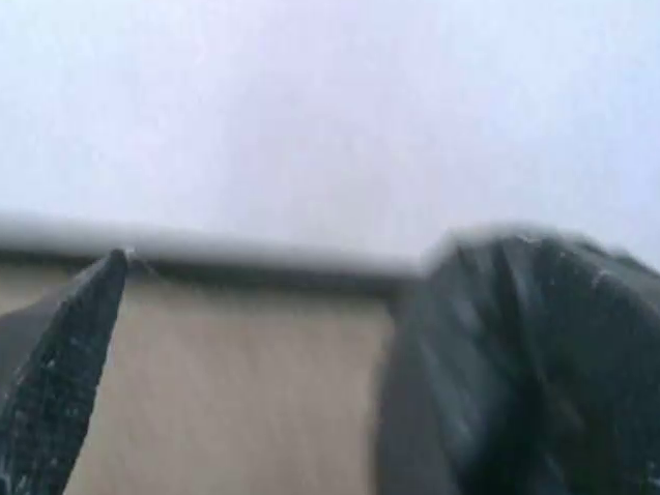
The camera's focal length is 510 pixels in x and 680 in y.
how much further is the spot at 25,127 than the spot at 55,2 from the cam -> 2.4 inches
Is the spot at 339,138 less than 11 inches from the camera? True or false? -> false
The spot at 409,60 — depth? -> 19.1 inches
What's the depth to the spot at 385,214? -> 23.3 inches
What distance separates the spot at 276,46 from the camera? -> 18.0 inches
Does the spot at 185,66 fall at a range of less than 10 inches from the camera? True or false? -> false
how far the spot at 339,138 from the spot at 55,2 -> 11.1 inches
